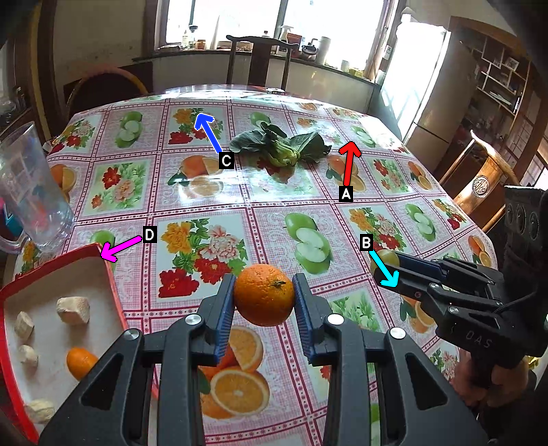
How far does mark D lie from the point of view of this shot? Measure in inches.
6.1 inches
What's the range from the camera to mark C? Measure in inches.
13.3 inches
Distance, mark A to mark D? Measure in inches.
18.2 inches
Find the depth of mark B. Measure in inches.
4.9 inches
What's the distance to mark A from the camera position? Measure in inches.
15.7 inches
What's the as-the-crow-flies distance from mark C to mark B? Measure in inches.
15.1 inches
